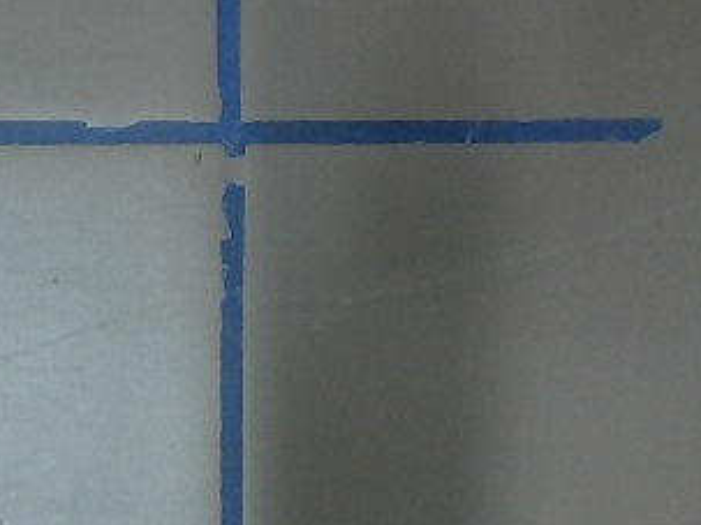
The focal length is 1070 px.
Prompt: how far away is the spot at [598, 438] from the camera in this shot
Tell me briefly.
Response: It's about 495 mm away.

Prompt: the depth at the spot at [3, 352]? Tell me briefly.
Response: Depth: 460 mm.

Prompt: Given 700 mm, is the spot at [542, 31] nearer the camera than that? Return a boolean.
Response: True

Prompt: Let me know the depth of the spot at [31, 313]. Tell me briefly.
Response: Somewhere near 459 mm.

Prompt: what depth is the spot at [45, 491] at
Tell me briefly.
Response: Approximately 469 mm.

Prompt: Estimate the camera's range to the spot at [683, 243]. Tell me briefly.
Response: 490 mm, roughly.

